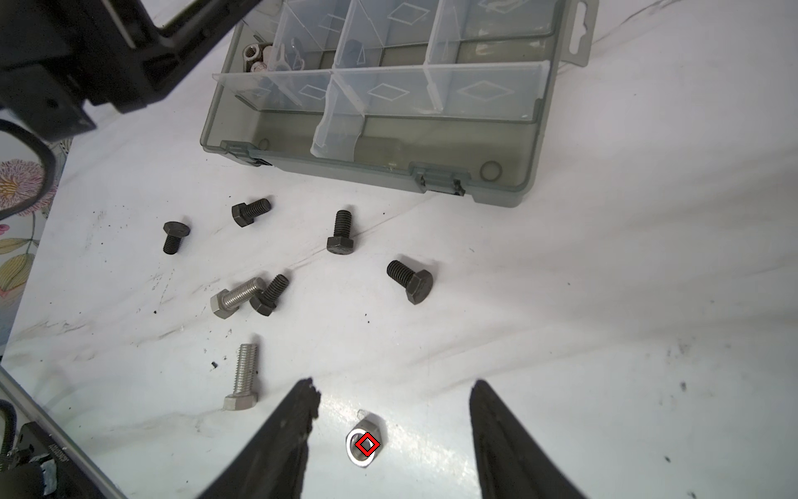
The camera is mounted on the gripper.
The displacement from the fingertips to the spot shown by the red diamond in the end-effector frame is 14 mm to the left, 138 mm down and 59 mm forward.
